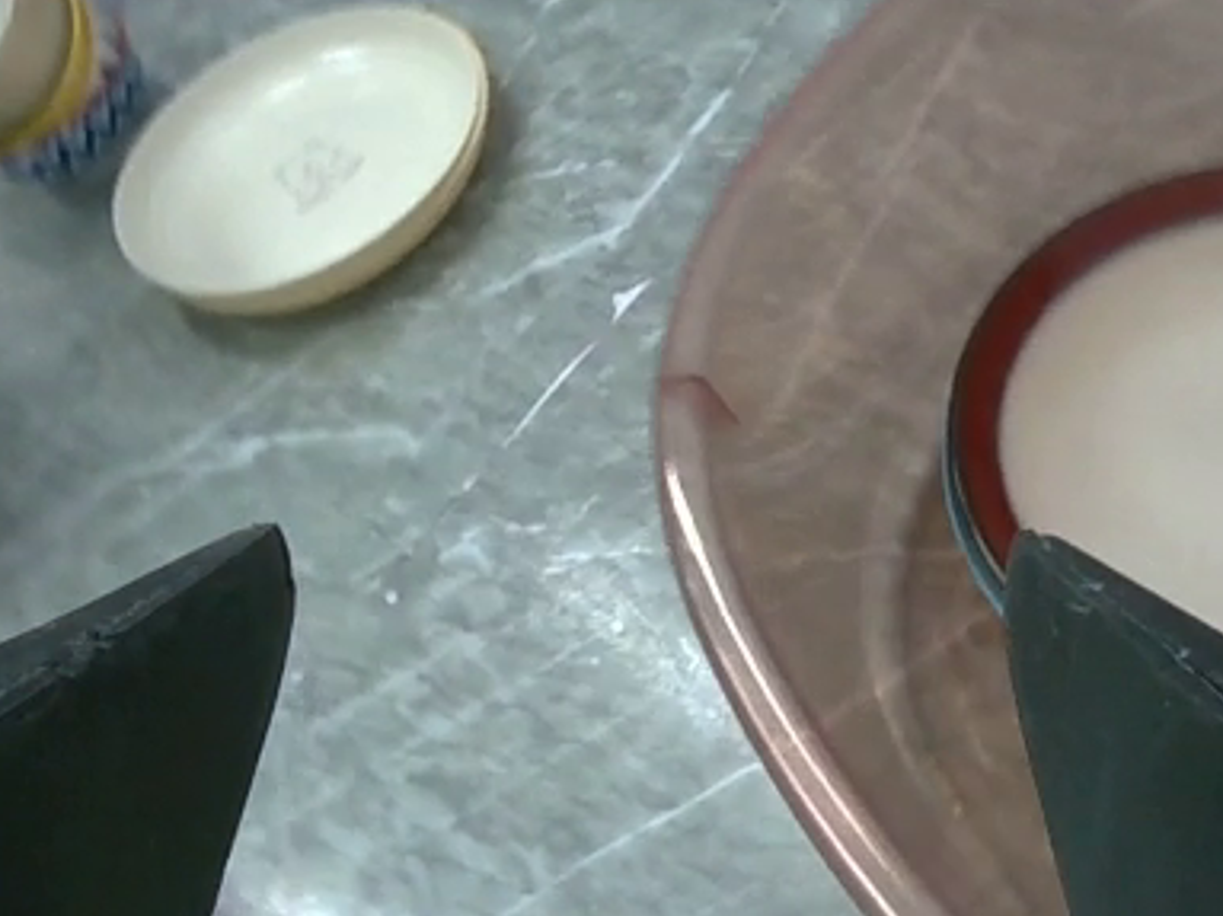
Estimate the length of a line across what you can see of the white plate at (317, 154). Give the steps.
True size ~ 20.2 cm
Edge pixels: (124, 254), (487, 73)
Size in the image = sqrt((487 - 124)**2 + (254 - 73)**2) = 406 px
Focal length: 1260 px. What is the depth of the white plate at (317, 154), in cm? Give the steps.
Distance = focal length * true size / size in the image = 1260 * 20.2 / 406 = 62.7 cm
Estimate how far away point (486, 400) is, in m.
0.548
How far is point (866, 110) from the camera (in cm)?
36.9
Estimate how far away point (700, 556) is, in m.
0.293
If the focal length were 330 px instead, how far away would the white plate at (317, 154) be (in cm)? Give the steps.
Distance = focal length * true size / size in the image = 330 * 20.2 / 406 = 16.4 cm
